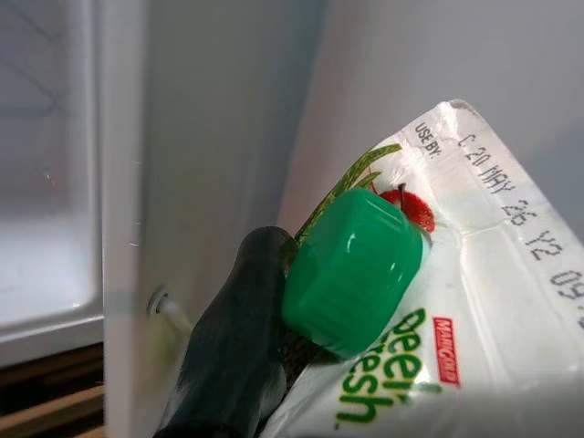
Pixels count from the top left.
The location of the white juice pouch at (436,358): how do I move the green screw cap at (353,269) there, using the camera's left/right, up/down and forward/back?
Answer: Right 0.6in, then down 0.6in, then forward 0.1in
Does the green screw cap at (353,269) have a width larger than 1.8in?
[A] Yes [B] No
Answer: [B]
